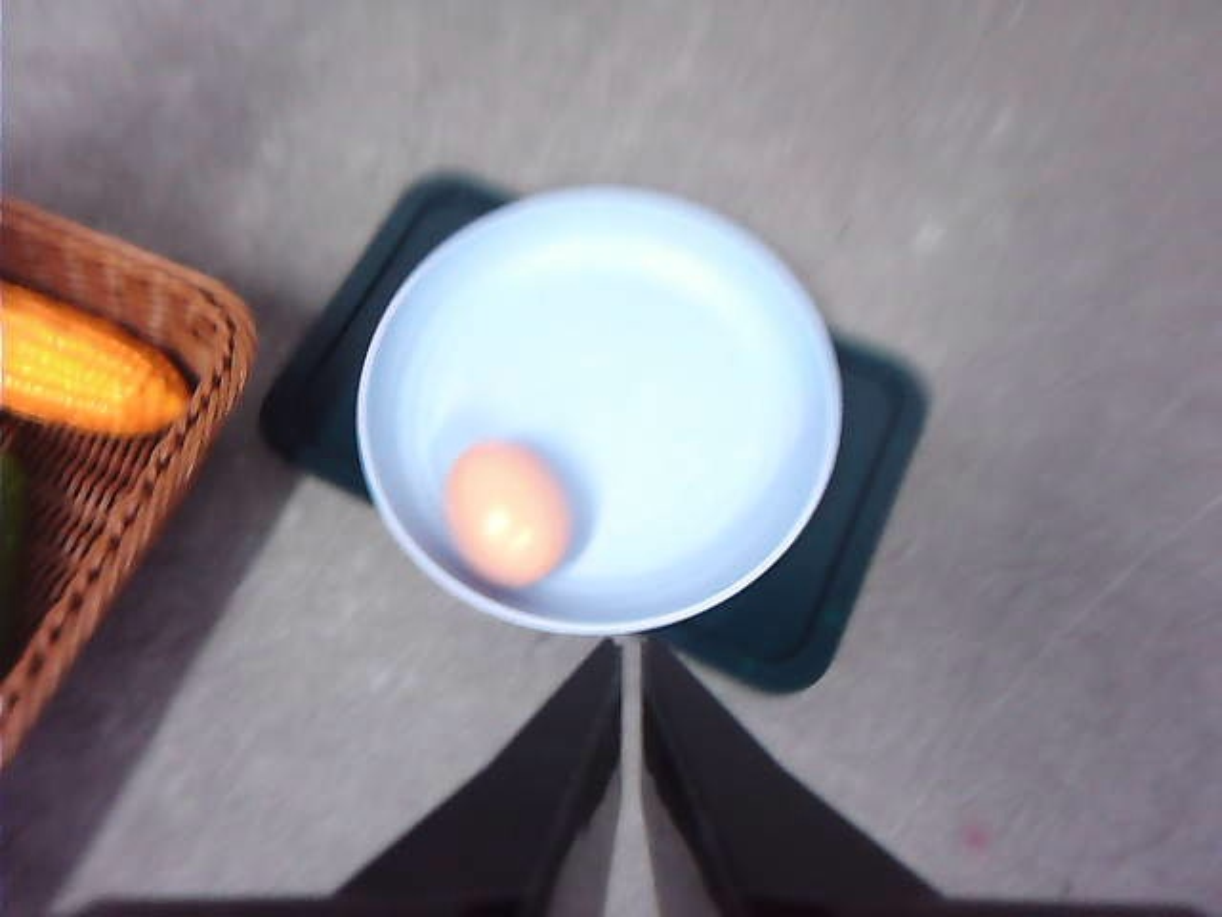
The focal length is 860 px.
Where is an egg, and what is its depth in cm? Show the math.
Position in the image: (506, 505)
Edges: (484, 441), (531, 583)
Size in pixels = √((531 - 484)² + (583 - 441)²) = 150 px
Actual size ≈ 5.8 cm
Distance from the camera = focal length × actual size / size in pixels = 860 × 5.8 / 150 = 33.3 cm
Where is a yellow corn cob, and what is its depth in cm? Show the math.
Position in the image: (73, 371)
Edges: (63, 422), (104, 319)
Size in pixels = √((104 - 63)² + (422 - 319)²) = 111 px
Actual size ≈ 4.5 cm
Distance from the camera = focal length × actual size / size in pixels = 860 × 4.5 / 111 = 34.9 cm
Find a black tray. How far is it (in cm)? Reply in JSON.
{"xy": [774, 635], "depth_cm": 35.4}
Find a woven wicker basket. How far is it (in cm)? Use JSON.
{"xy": [79, 530], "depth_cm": 35.7}
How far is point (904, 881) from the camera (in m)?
0.068
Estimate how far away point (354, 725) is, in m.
0.342
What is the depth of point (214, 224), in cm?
41.9
